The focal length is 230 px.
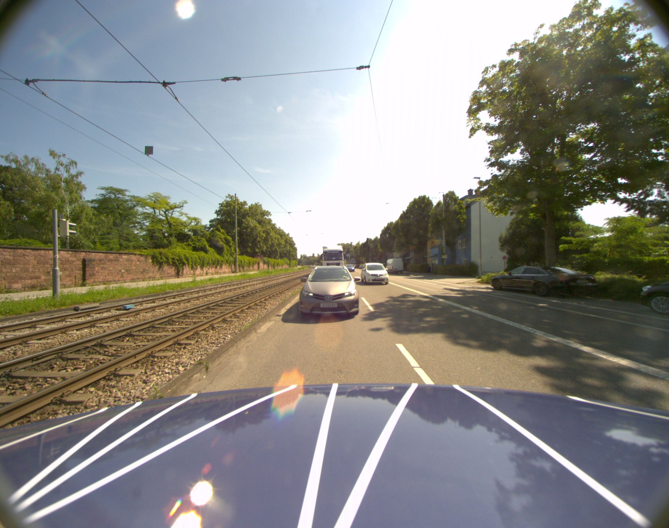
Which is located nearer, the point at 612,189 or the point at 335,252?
the point at 612,189

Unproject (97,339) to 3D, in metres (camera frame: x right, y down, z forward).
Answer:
(-5.50, 1.68, 5.42)

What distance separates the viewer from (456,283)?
1921 cm

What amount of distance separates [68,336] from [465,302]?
39.5ft

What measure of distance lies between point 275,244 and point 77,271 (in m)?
51.1

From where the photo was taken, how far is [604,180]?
13467 mm

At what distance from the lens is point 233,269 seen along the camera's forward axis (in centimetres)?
3413

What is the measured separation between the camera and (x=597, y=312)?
26.3 feet

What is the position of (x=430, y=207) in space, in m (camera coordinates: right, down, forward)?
(16.15, -9.98, 39.89)

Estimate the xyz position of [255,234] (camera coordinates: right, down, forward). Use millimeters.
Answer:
(-16839, -6641, 49048)

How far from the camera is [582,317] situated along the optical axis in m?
7.06

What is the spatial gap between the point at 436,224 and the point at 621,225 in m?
18.5

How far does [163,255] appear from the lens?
19.3m

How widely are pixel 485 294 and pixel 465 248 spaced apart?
74.2 ft

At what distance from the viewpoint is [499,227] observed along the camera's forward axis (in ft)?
101

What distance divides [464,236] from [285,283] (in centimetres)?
2610

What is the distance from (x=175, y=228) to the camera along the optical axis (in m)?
43.1

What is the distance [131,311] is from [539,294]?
17.3 metres

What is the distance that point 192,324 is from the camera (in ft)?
22.4

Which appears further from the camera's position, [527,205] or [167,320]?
[527,205]

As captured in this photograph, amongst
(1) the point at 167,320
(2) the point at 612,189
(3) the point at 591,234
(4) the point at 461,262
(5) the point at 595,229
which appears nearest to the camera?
(1) the point at 167,320

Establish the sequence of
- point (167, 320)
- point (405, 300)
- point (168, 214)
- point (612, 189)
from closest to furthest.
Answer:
point (167, 320), point (405, 300), point (612, 189), point (168, 214)

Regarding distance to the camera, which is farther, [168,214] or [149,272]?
[168,214]
